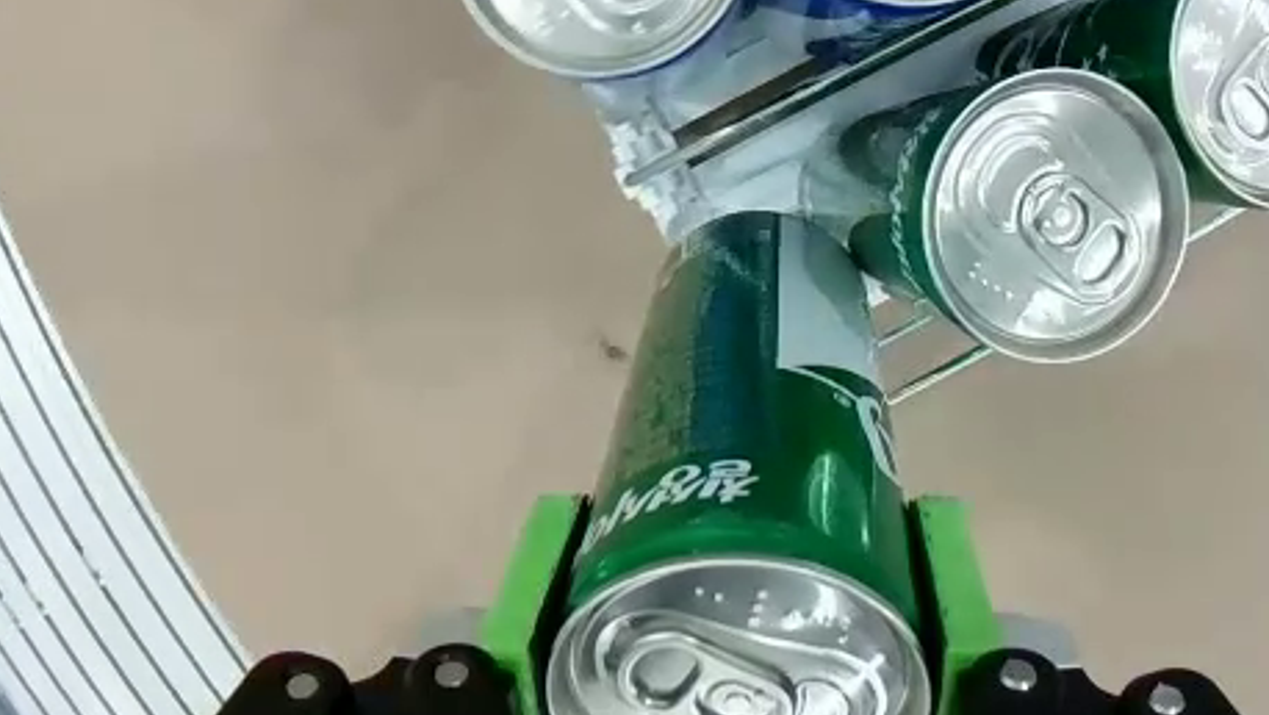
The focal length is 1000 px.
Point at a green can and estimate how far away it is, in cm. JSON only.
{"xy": [735, 669], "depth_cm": 11.0}
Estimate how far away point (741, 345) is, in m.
0.152
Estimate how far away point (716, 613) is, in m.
0.108
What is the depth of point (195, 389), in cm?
31.9
